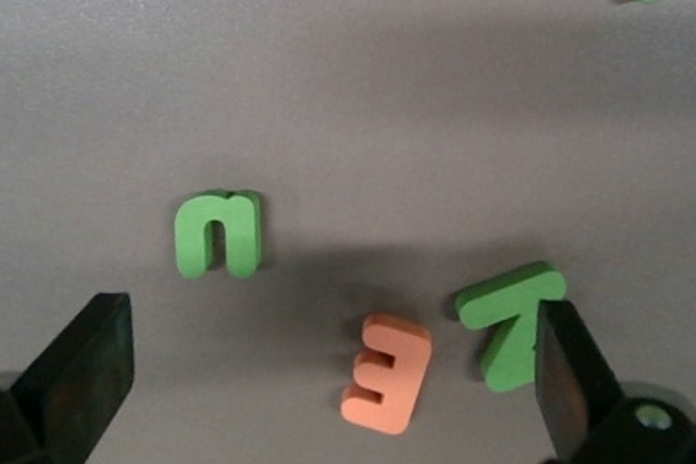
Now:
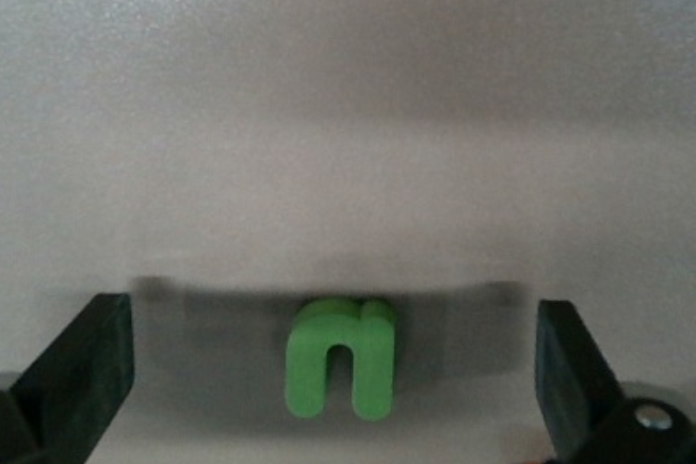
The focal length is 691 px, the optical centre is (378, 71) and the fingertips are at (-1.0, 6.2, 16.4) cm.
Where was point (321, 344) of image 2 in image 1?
[200, 219]
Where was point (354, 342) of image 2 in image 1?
[223, 215]
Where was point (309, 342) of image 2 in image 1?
[191, 218]
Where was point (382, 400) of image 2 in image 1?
[248, 260]
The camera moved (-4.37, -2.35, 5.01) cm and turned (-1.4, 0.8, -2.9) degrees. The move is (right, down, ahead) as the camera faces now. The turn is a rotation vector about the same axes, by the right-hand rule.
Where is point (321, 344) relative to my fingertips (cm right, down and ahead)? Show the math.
In image 1: (200, 219)
Lens distortion: small
Without the rotation = (200, 219) rotated by (1.4, -0.8, 2.9) degrees = (184, 193)
Disparity in y = 193 - 344 = -151 px
Pixels from centre = 193 - 71 = 122 px
Depth = (focal length * move down - pixels from centre * move ahead) / disparity = (691 * (-2.35) - 122 * 5.01) / (-151) = (-1623.85 - 611.22) / (-151) = -2235.07 / (-151) = 14.8 cm
Right of the camera = (x - centre x) * depth / focal length = (321 - 378) * 14.8 / 691 = -1.2 cm
Down from the camera = (y - centre y) * depth / focal length = (344 - 71) * 14.8 / 691 = 5.8 cm
From the fingertips = (right, down, depth) - fingertips = (-1.2, 5.8, 14.8) - (-1.0, 6.2, 16.4) = (-0.2, -0.4, -1.6) cm
Would the fingertips close on that exact spot? yes
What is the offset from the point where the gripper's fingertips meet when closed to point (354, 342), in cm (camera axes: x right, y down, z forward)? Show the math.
In image 1: (223, 215)
Lens distortion: small
Without the rotation = (223, 215) rotated by (1.4, -0.8, 2.9) degrees = (207, 190)
Disparity in y = 190 - 342 = -152 px
Pixels from centre = 190 - 71 = 119 px
Depth = (focal length * move down - pixels from centre * move ahead) / disparity = (691 * (-2.35) - 119 * 5.01) / (-152) = (-1623.85 - 596.19) / (-152) = -2220.04 / (-152) = 14.6 cm
Right of the camera = (x - centre x) * depth / focal length = (354 - 378) * 14.6 / 691 = -0.5 cm
Down from the camera = (y - centre y) * depth / focal length = (342 - 71) * 14.6 / 691 = 5.7 cm
From the fingertips = (right, down, depth) - fingertips = (-0.5, 5.7, 14.6) - (-1.0, 6.2, 16.4) = (0.5, -0.5, -1.8) cm
Would the fingertips close on that exact spot? yes
